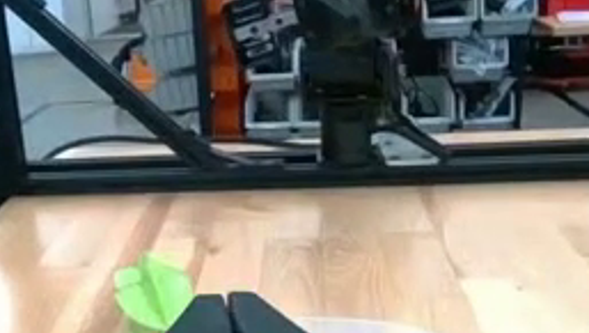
Query: What is the distance between the camera and the spot at pixel (551, 217) in cm?
Result: 66.6 centimetres
Query: What is the distance between the camera and the spot at pixel (480, 109) in cm?
Result: 239.5 centimetres
Query: What is the distance between the camera and the spot at pixel (101, 246) in cm?
Result: 62.0 centimetres
Query: What is the distance between the camera and the spot at pixel (482, 3) in cm?
Result: 225.4 centimetres
Query: What is the distance between the camera and the spot at pixel (234, 189) in cm?
Result: 75.6 centimetres
